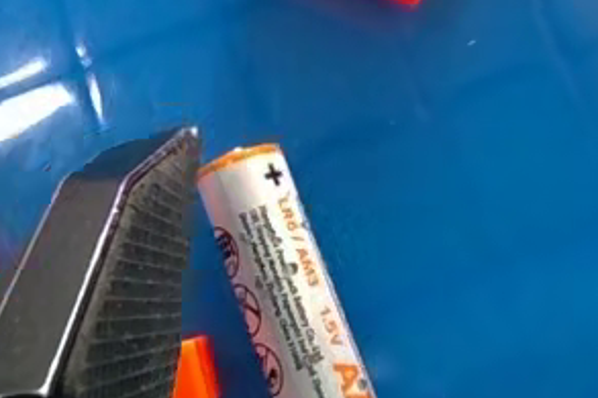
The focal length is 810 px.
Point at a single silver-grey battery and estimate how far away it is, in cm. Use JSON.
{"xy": [292, 321], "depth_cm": 11.4}
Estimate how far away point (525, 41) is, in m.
0.136
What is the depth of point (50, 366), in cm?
6.0
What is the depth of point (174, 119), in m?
0.136
